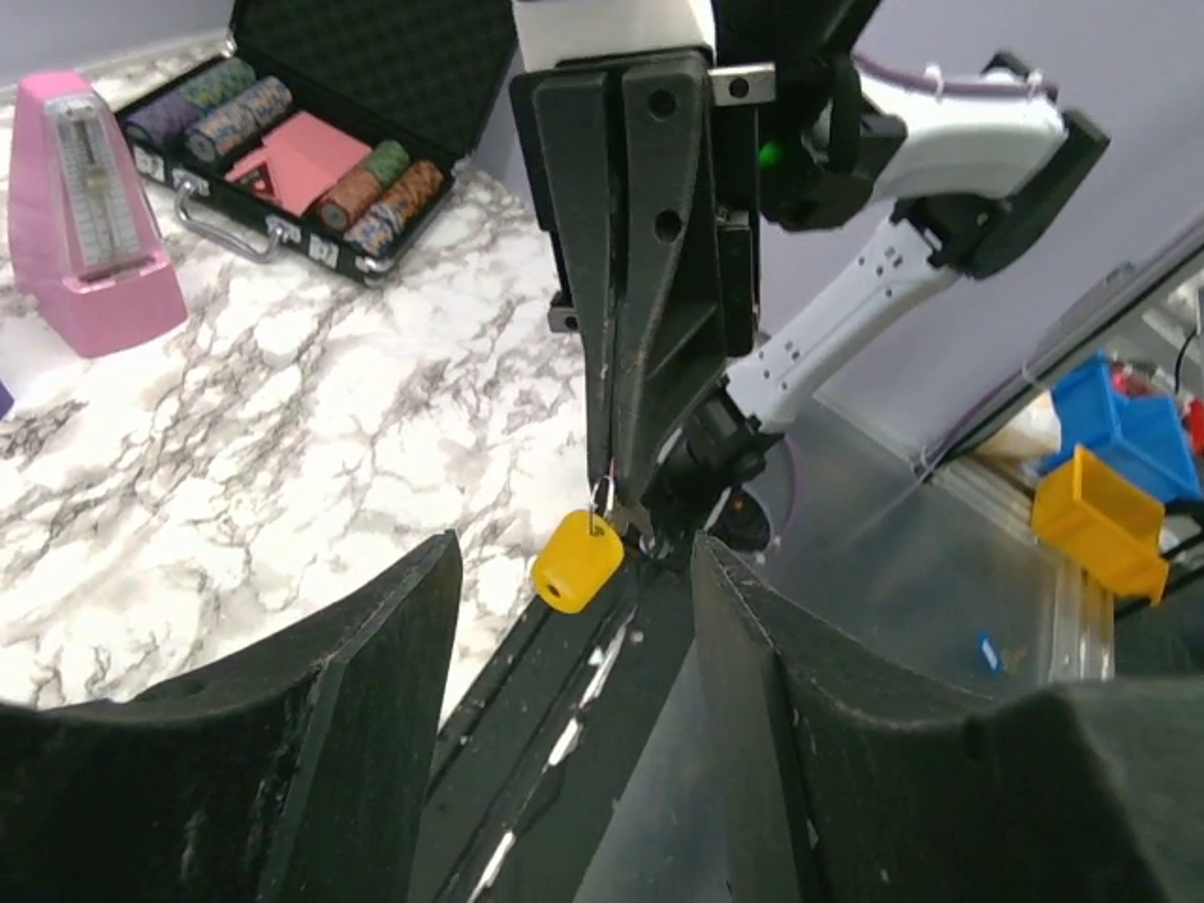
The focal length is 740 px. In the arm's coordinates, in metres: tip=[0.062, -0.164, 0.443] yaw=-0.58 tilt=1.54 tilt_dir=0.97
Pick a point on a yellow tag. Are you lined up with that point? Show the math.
Yellow tag: at (578, 559)
Where the gripper would land if it went straight down: (347, 878)
Offset right in the picture ≈ 0.024 m
Offset up in the picture ≈ 0.041 m
Picture right, in the arm's axes = (cos(yaw), sin(yaw)) = (cos(-0.58), sin(-0.58)) = (0.836, -0.548)
Picture up, in the arm's axes = (-sin(yaw), cos(yaw)) = (0.548, 0.836)
Move = offset right × picture right + offset up × picture up = 0.024 × (0.836, -0.548) + 0.041 × (0.548, 0.836) = (0.043, 0.021) m
Target = tip + move = (0.062, -0.164) + (0.043, 0.021) = (0.105, -0.143) m
Length of the move = √(0.043² + 0.021²) = 0.048 m
Lined up (within 0.02 m)? 0.048 ≥ 0.02, so no
